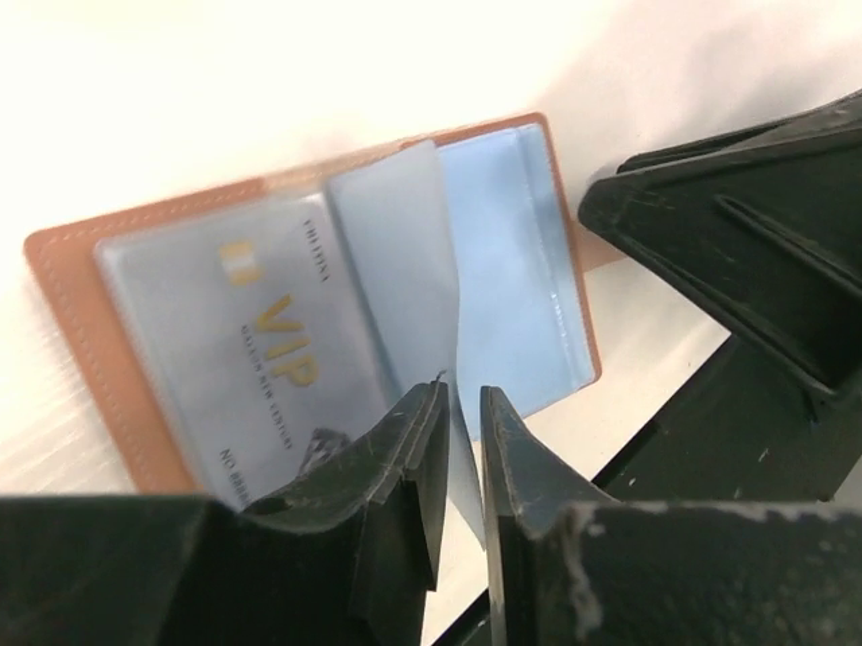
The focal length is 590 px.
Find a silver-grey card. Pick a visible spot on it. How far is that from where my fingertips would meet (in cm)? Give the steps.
Where the fingertips would meet: pixel (462, 394), depth ≈ 14.9 cm
Silver-grey card: pixel (236, 295), depth ≈ 16.1 cm
Forward = object depth − fingertip depth = 16.1 − 14.9 = 1.2 cm
Right of the fingertips ≈ -6.3 cm
Down from the fingertips ≈ -2.6 cm
Straight-line distance = √(forward² + right² + down²) = √(1.2² + (-6.3)² + (-2.6)²) = 6.9 cm
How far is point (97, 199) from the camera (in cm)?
14.5
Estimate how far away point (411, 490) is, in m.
0.09
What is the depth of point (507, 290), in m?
0.20
